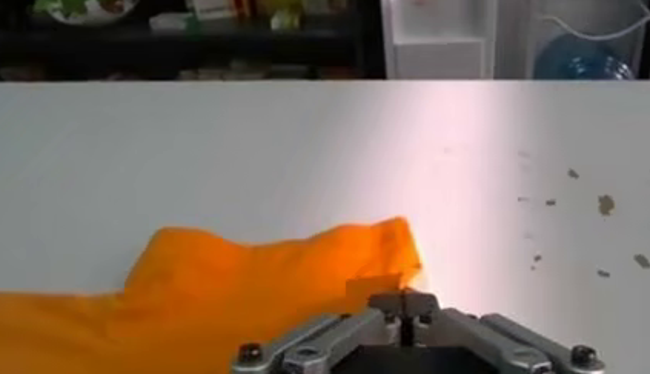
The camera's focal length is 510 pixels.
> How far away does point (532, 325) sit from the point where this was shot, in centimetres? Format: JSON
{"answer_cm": 22.1}
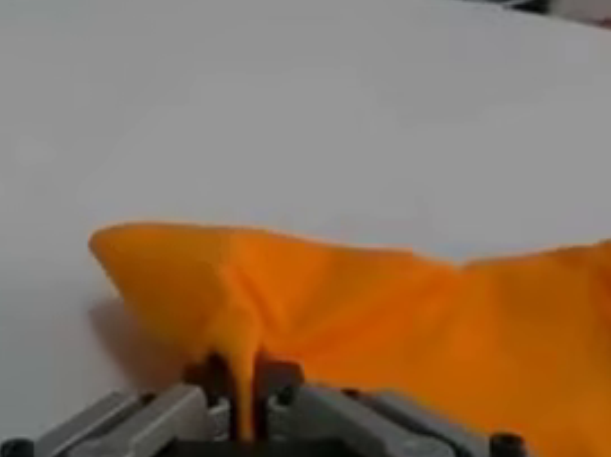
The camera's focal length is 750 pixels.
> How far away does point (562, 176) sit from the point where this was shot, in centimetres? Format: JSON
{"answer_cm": 47.9}
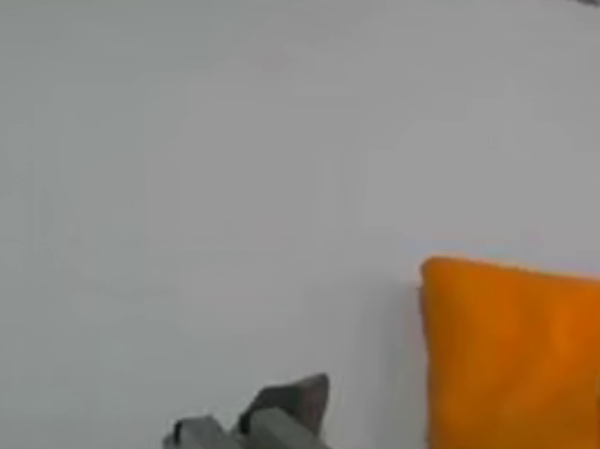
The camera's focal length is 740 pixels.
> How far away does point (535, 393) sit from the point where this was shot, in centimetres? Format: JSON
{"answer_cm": 25.0}
